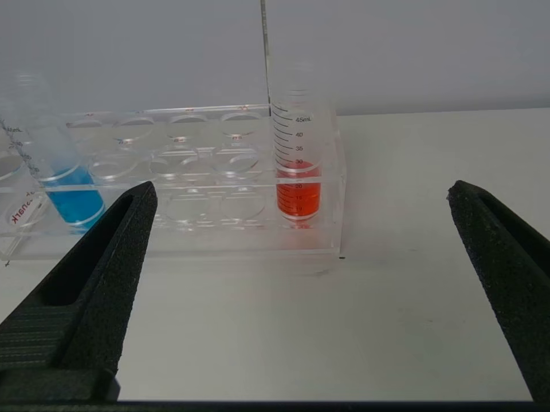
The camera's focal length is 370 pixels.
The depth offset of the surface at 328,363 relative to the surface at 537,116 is -7.0 inches.
